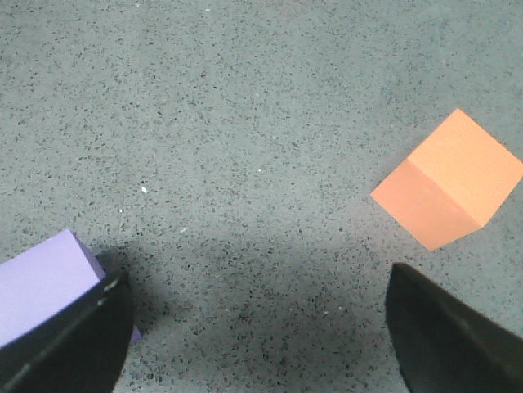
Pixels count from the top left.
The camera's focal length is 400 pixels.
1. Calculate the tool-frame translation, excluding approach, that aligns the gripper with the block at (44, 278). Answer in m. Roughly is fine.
0.11m to the left / 0.04m down
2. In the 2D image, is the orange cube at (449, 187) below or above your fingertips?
above
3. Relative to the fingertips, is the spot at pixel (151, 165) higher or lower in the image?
higher
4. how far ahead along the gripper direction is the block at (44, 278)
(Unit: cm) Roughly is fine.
7cm
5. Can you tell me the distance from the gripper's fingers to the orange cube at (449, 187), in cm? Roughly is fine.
18cm
